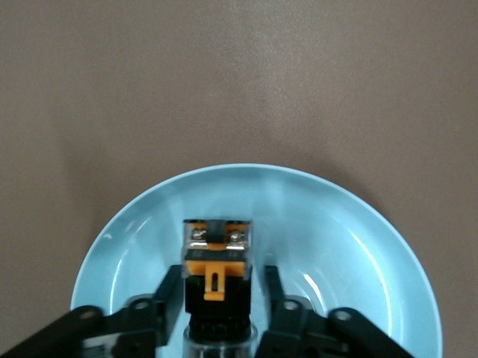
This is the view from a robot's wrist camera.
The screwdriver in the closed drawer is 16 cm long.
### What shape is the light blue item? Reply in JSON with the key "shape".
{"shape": "round"}

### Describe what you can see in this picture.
A small orange and black device with a clear casing is between two black gripper fingers, above a shiny light blue plate on a brownish-grey surface.

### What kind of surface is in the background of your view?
It is a plain, smooth, brownish-grey surface.

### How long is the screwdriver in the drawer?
The screwdriver in the drawer is 16 cm long.

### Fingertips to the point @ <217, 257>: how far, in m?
I estimate 0.049 m.

